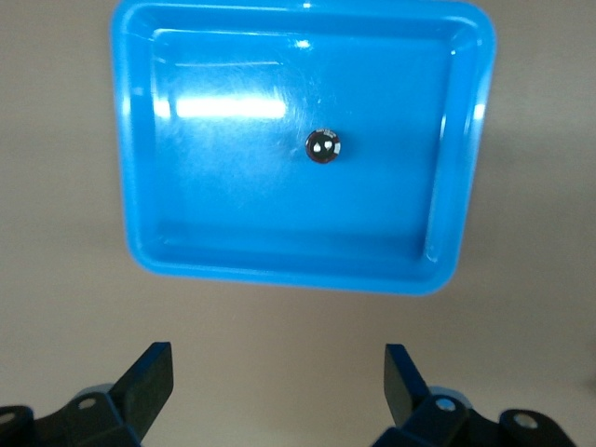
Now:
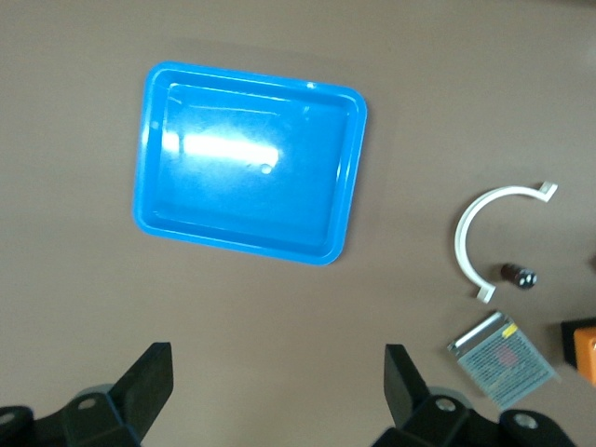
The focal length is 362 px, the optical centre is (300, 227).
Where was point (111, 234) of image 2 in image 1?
[101, 272]
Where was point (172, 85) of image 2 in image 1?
[157, 32]
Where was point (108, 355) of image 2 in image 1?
hidden
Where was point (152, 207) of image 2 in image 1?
[154, 229]
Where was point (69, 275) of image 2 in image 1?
[53, 332]
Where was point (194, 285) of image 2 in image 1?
[231, 331]
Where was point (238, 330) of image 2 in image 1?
[301, 383]
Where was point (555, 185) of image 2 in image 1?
out of view
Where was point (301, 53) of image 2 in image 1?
out of view
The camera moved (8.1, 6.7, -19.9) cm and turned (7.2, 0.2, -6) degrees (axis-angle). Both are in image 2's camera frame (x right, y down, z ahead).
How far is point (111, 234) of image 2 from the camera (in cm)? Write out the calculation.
Match in image 1: (101, 272)
Lens distortion: small
With the camera's turn undone = (101, 272) rotated by (-7.2, -0.2, 6) degrees = (89, 297)
Parallax in y = 297 − 234 = 63 px
Pixels from centre = 297 − 227 = 70 px
Depth = (focal length × move down − pixels from centre × move ahead) / parallax = (362 × 6.7 − 70 × (-19.9)) / 63 = (2425.4 − (-1393)) / 63 = 3818.4 / 63 = 60.6 cm
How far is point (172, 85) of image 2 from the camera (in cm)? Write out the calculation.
Match in image 1: (157, 32)
Lens distortion: small
With the camera's turn undone = (157, 32) rotated by (-7.2, -0.2, 6) degrees = (182, 74)
Parallax in y = 74 − 85 = -11 px
Pixels from centre = 74 − 227 = -153 px
Depth = (focal length × move down − pixels from centre × move ahead) / parallax = (362 × 6.7 − (-153) × (-19.9)) / (-11) = (2425.4 − 3044.7) / (-11) = -619.3 / (-11) = 56.3 cm
